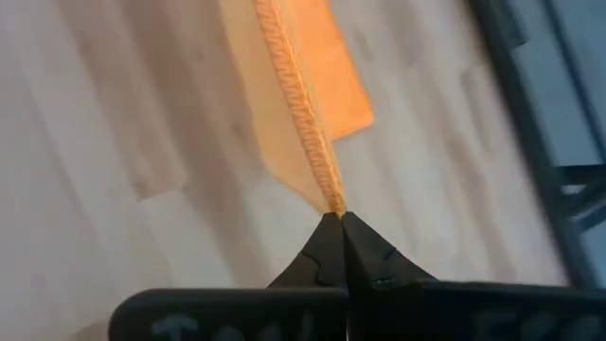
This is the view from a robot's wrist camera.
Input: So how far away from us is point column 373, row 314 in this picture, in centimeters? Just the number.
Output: 6.4
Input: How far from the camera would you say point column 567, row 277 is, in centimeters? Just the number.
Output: 37.0
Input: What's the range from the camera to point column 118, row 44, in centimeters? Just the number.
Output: 26.7
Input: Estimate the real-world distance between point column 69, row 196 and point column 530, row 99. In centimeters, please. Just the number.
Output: 47.8
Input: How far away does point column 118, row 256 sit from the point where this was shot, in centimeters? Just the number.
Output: 25.9
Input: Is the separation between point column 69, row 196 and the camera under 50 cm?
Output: Yes
